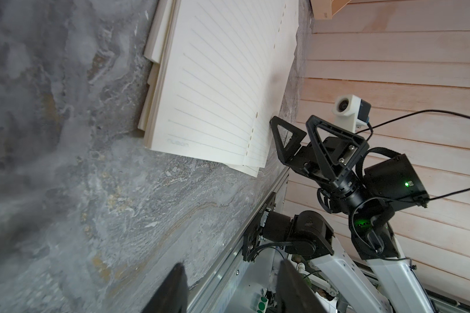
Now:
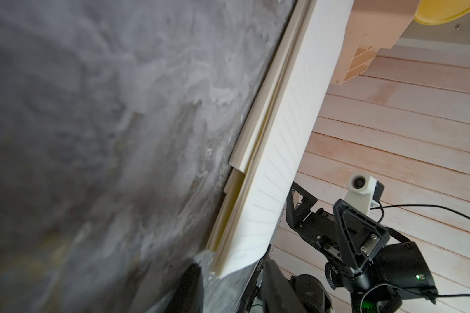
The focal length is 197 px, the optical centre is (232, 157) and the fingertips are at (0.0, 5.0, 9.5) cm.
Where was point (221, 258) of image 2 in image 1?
[149, 132]
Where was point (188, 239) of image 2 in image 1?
[113, 113]
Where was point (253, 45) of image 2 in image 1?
out of view
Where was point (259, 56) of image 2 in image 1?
out of view
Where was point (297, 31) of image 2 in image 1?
out of view
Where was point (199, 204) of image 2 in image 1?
[115, 82]
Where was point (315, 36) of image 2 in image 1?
out of view
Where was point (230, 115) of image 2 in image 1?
[126, 5]
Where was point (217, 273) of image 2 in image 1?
[149, 145]
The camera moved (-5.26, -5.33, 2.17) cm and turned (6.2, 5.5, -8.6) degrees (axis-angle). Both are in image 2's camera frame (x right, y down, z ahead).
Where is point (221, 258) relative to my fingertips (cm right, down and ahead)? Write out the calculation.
Match in image 1: (149, 132)
Lens distortion: small
Without the rotation = (149, 132) rotated by (-6.2, -5.5, 8.6) degrees = (130, 139)
Shift in y = 139 - 258 = -119 px
Pixels from centre = 139 - 157 = -18 px
Depth = (focal length * move down - pixels from centre * move ahead) / shift = (197 * (-5.33) - (-18) * 2.17) / (-119) = (-1050.01 - (-39.06)) / (-119) = -1010.95 / (-119) = 8.5 cm
Right of the camera: about -0.5 cm
Down from the camera: about 4.1 cm
From the fingertips = (right, down, depth) - fingertips = (-0.5, 4.1, 8.5) - (0.0, 5.0, 9.5) = (-0.5, -0.9, -1.0) cm
Between the fingers? maybe
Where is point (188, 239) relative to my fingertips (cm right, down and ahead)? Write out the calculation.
Match in image 1: (113, 113)
Lens distortion: small
Without the rotation = (113, 113) rotated by (-6.2, -5.5, 8.6) degrees = (96, 114)
Shift in y = 114 - 239 = -125 px
Pixels from centre = 114 - 157 = -43 px
Depth = (focal length * move down - pixels from centre * move ahead) / shift = (197 * (-5.33) - (-43) * 2.17) / (-125) = (-1050.01 - (-93.31)) / (-125) = -956.7 / (-125) = 7.7 cm
Right of the camera: about -1.7 cm
Down from the camera: about 3.0 cm
From the fingertips = (right, down, depth) - fingertips = (-1.7, 3.0, 7.7) - (0.0, 5.0, 9.5) = (-1.7, -2.0, -1.8) cm
Between the fingers? no
